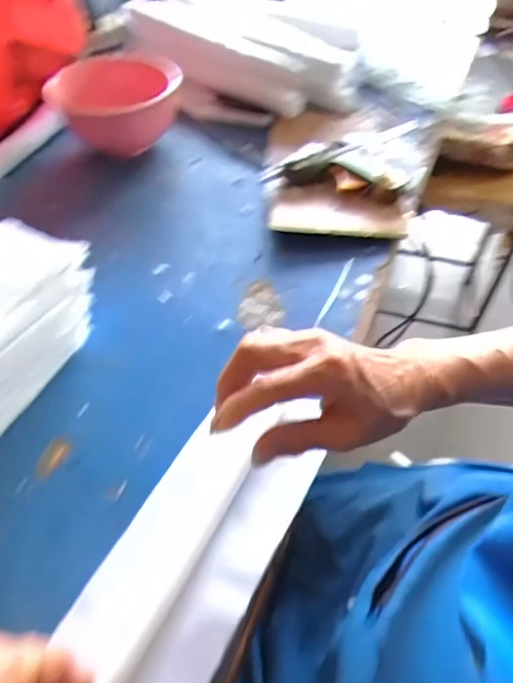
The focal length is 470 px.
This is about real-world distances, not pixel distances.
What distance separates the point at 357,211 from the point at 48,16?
0.432m

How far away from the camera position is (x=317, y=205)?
1.634 ft

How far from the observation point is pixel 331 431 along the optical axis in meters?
0.267

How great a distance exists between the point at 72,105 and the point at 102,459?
398mm

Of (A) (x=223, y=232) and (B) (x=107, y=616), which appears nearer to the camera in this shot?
(B) (x=107, y=616)

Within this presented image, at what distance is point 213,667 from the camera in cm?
26.5

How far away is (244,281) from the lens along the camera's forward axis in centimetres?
46.4

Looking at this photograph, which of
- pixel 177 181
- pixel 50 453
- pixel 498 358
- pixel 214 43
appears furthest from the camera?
pixel 214 43

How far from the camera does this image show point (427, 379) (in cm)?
29.0

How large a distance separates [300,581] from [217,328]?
0.786 ft

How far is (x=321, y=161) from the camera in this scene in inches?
20.70

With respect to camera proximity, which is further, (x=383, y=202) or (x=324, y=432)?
(x=383, y=202)

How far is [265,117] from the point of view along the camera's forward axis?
0.634m

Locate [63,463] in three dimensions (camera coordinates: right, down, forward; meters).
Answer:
(-0.143, 0.091, 0.351)

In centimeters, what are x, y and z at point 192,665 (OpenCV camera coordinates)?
(-3.6, 18.1, 26.4)

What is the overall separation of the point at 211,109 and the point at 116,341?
401 millimetres

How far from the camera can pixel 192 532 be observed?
299 millimetres

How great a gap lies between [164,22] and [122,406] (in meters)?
0.616

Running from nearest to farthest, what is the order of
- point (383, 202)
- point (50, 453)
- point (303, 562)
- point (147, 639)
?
point (147, 639)
point (50, 453)
point (303, 562)
point (383, 202)

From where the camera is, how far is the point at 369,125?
0.627 metres

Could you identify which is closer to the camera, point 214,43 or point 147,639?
point 147,639

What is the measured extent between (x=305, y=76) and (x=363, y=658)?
24.55 inches

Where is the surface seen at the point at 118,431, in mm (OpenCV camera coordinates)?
(-107, 70, 367)
